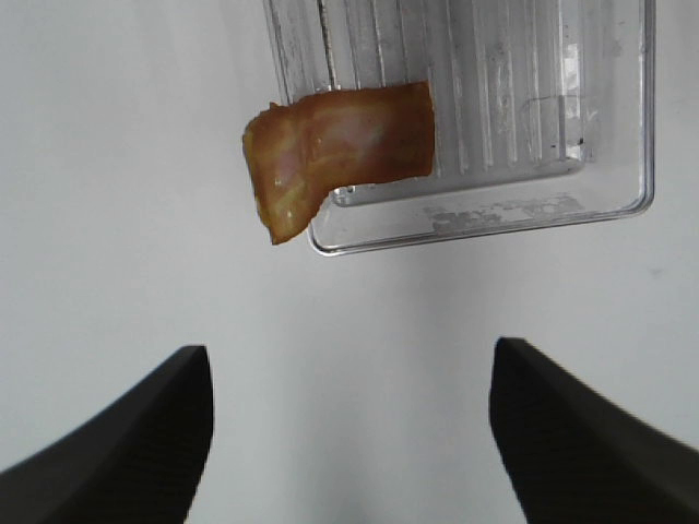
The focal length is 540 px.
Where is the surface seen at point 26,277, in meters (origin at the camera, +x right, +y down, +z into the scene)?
(-0.161, 0.020, 0.274)

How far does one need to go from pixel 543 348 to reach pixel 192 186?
19.4 centimetres

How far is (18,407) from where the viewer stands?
0.296 m

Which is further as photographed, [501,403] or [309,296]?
[309,296]

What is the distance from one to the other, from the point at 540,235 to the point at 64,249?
0.233 m

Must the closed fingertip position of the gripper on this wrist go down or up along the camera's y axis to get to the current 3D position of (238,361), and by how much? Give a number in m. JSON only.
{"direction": "down", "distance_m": 0.034}

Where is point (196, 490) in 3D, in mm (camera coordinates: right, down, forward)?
(-30, 51, 109)

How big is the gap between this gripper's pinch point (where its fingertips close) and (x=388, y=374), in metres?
0.171

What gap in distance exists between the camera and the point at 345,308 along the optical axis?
275 mm

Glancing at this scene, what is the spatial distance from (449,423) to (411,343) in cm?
5.2

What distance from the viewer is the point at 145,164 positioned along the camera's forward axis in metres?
0.256

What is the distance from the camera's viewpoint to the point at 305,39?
0.779 ft

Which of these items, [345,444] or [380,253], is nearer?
[380,253]

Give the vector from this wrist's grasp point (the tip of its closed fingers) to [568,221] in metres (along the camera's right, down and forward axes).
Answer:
(0.087, -0.039, 0.094)

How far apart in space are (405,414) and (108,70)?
0.736ft

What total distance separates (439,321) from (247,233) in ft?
0.350

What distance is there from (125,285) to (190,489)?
0.189 meters

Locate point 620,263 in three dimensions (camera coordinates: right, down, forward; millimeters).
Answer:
(133, 12, 264)

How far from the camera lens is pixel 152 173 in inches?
10.11

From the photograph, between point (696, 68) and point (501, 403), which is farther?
point (696, 68)

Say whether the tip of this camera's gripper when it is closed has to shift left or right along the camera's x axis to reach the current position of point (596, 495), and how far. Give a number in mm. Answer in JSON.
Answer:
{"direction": "right", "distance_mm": 35}

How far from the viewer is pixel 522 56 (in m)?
0.237

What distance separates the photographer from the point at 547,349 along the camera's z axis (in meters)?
0.278

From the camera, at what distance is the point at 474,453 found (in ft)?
0.975

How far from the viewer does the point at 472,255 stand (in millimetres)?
265

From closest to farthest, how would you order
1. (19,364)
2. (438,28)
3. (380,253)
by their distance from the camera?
(438,28), (380,253), (19,364)

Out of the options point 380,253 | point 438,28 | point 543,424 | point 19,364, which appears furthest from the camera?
point 19,364
